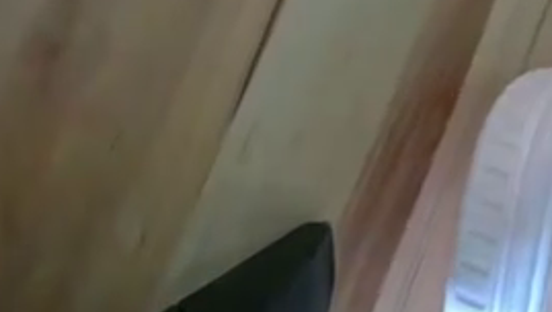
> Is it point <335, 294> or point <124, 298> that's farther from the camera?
point <335, 294>
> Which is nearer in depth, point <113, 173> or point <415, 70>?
point <113, 173>
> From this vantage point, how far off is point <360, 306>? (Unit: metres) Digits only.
0.116
